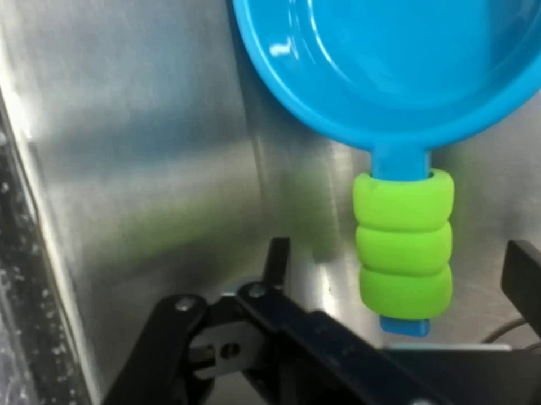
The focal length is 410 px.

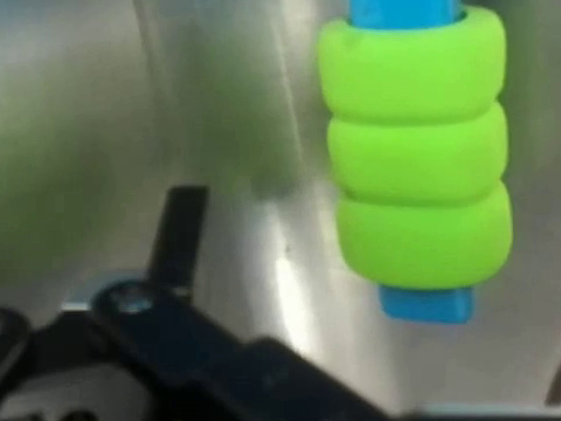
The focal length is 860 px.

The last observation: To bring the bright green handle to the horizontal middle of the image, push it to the left.
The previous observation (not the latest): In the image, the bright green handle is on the right.
